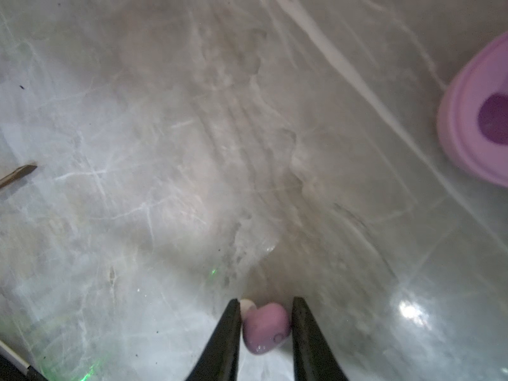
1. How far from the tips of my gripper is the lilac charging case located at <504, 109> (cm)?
10.6 cm.
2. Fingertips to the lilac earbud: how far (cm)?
0.6 cm.
